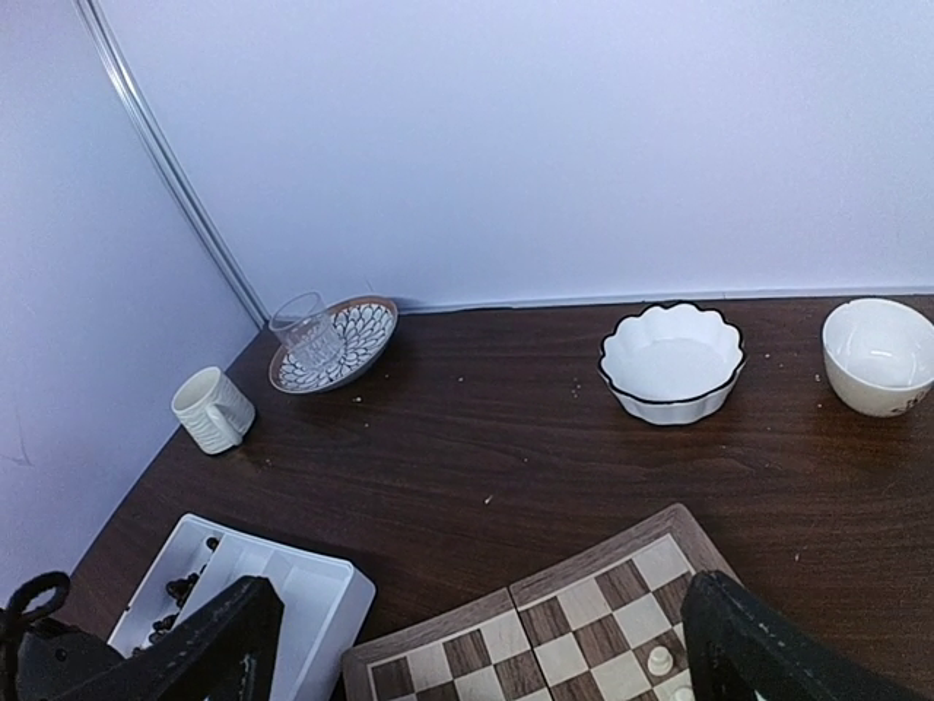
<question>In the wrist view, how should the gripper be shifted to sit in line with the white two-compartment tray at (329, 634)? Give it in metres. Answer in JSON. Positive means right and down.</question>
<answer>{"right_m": -0.114, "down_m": 0.246}</answer>
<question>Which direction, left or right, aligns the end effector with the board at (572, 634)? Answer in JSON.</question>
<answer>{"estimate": "right"}</answer>
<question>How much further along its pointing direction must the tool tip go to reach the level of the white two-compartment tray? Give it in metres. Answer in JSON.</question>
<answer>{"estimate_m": 0.147}</answer>
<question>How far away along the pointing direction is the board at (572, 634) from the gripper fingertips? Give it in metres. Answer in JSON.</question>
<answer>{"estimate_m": 0.124}</answer>
